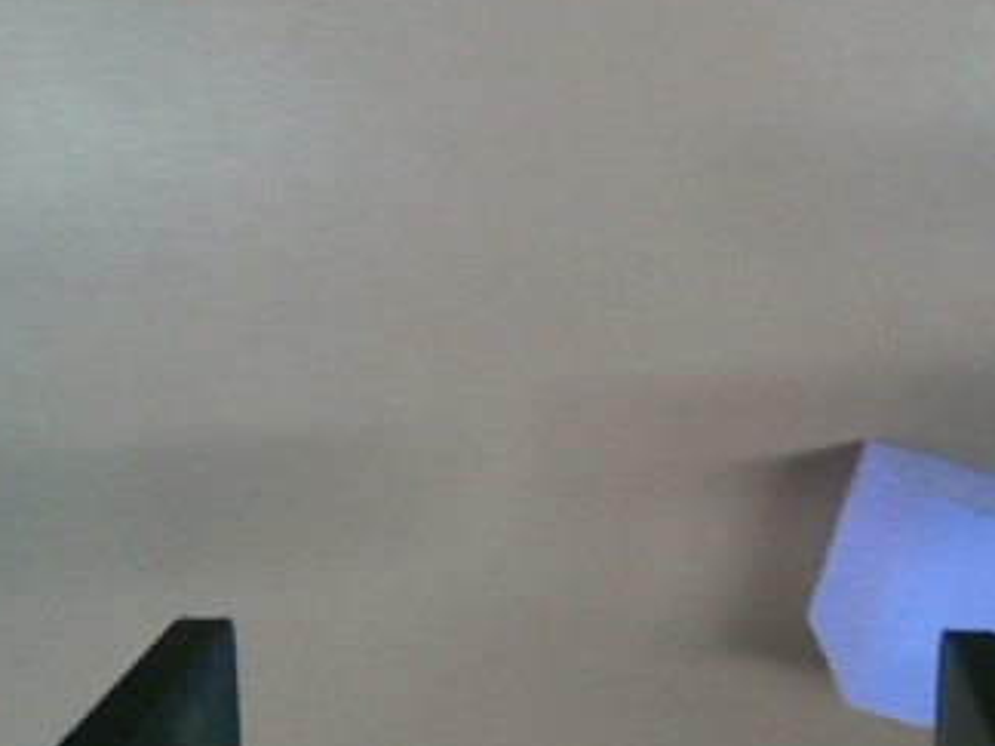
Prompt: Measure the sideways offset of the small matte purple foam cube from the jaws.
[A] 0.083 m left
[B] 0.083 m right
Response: B

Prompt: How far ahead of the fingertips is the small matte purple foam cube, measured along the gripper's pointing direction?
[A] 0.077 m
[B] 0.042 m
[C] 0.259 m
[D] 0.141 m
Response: D

